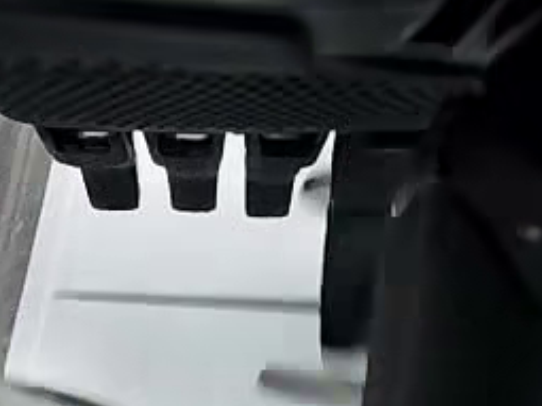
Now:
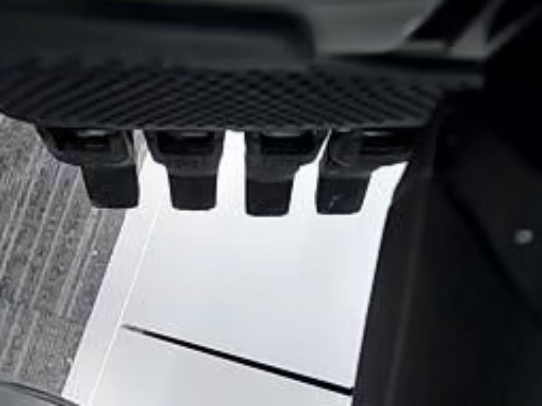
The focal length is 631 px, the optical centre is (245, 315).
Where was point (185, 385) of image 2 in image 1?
[111, 337]
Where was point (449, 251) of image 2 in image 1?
on the gripper
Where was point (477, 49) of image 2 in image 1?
on the gripper
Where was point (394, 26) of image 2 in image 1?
on the gripper
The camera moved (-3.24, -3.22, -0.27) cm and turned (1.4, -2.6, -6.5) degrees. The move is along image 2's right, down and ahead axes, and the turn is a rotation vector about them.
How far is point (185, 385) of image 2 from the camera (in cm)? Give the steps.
Match in image 1: (111, 337)
Lens distortion: small
Corrected for the turn = (111, 337) rotated by (-1.4, 2.6, 6.5) degrees = (138, 339)
Parallax in x = 138 - 185 = -47 px
Pixels from centre = 138 - 245 = -107 px
Depth = (focal length * move right - pixels from centre * move ahead) / parallax = (631 * (-3.24) - (-107) * (-0.27)) / (-47) = (-2044.44 - 28.89) / (-47) = -2073.33 / (-47) = 44.1 cm
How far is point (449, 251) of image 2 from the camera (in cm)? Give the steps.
Match in image 1: it moves with the camera, so can't triangulate
Depth by eye: about 5.3 cm
